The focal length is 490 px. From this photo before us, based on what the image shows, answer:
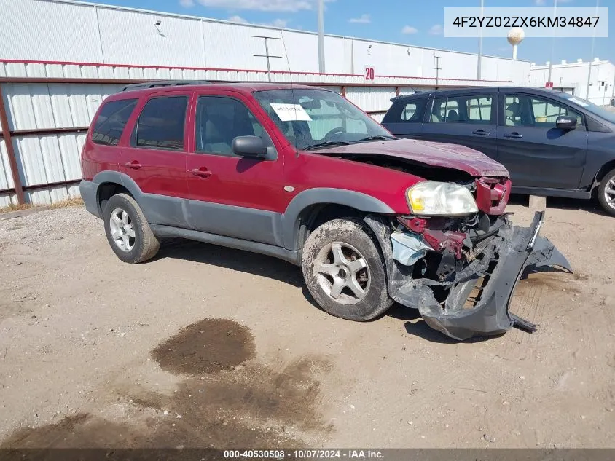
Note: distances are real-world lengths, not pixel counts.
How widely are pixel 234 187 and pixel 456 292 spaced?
6.96 feet

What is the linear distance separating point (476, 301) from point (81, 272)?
422 cm

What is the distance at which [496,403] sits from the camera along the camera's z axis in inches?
114

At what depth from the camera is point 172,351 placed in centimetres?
368

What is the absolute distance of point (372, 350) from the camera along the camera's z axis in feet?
11.6

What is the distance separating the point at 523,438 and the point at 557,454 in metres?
0.17

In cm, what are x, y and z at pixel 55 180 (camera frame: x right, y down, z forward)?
(-490, -96, 948)

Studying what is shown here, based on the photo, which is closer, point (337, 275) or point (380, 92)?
point (337, 275)

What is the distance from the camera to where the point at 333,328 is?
387 centimetres

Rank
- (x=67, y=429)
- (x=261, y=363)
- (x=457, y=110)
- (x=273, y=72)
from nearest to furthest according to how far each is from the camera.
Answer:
(x=67, y=429) → (x=261, y=363) → (x=457, y=110) → (x=273, y=72)

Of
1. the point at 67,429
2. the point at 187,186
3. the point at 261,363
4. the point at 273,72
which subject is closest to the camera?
the point at 67,429

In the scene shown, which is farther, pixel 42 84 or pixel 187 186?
pixel 42 84

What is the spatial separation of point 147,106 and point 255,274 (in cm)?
212

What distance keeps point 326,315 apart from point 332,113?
2006 millimetres

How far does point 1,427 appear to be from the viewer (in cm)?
287

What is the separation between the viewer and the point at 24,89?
348 inches

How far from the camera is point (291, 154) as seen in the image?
4070 mm

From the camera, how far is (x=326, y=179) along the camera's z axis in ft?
12.6

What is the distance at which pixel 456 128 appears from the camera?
7.83 meters

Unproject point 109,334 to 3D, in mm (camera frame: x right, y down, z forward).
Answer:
(-1612, 849, 3977)

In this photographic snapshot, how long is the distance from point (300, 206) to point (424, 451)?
81.9 inches

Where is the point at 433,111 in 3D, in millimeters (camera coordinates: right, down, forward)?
(2114, -1986, 8166)

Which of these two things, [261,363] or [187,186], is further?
[187,186]
